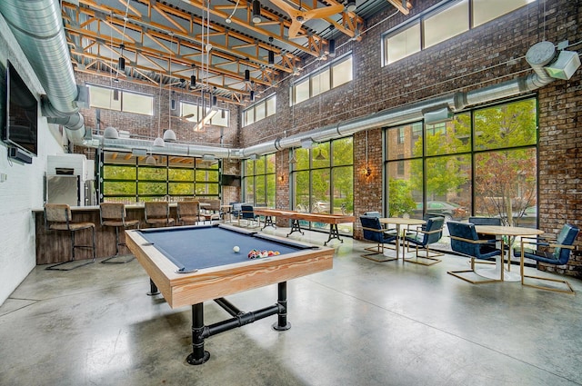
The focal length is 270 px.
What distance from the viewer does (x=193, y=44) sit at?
8250mm

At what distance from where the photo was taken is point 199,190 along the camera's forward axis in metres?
13.2

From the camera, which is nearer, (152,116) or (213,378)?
(213,378)

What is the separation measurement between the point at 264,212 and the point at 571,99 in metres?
7.54

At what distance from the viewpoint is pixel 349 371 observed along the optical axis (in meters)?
2.10

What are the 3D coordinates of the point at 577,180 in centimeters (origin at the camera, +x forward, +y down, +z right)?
(437, -20, 456)

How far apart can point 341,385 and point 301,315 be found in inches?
44.5

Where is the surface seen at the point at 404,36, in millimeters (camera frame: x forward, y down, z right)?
(6941, -3949, 2859)

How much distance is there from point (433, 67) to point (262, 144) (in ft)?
21.2

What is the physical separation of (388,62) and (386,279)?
18.7 ft

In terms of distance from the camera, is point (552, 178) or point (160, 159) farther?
point (160, 159)

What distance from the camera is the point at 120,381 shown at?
198 centimetres

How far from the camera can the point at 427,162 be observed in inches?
261

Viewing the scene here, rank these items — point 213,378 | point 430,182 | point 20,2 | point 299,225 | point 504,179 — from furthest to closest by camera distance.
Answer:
point 299,225
point 430,182
point 504,179
point 20,2
point 213,378

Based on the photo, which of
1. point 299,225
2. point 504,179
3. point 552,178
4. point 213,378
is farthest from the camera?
point 299,225

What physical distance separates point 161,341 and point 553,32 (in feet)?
23.8

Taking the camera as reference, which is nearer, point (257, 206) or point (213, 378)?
point (213, 378)

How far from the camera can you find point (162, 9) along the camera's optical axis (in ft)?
20.8

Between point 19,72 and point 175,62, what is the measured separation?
6.22 metres

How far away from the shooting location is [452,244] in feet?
14.9

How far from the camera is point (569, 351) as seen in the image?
238 centimetres

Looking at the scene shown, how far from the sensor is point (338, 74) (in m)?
8.68

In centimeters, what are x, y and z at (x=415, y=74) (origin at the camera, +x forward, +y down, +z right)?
(654, -281, 295)
